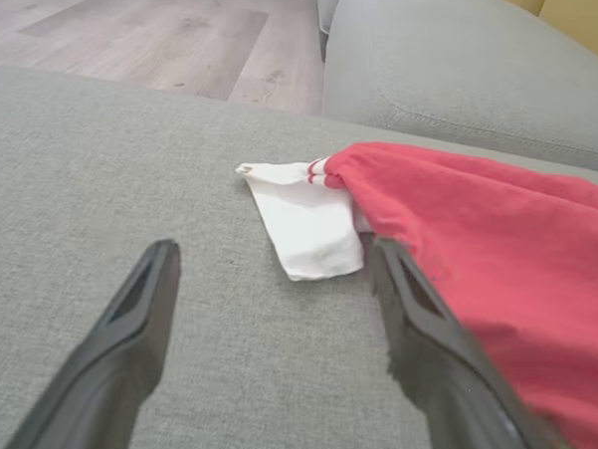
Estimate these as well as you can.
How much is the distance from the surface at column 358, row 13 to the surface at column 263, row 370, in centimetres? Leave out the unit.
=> 104.7
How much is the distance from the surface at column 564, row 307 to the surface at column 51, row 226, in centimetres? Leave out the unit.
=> 25.9
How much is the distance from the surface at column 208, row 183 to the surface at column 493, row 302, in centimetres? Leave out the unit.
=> 17.3
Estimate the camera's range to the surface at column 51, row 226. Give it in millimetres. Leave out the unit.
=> 244
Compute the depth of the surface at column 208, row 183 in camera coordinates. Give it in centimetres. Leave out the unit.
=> 30.0
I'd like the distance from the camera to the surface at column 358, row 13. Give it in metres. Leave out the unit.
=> 1.088
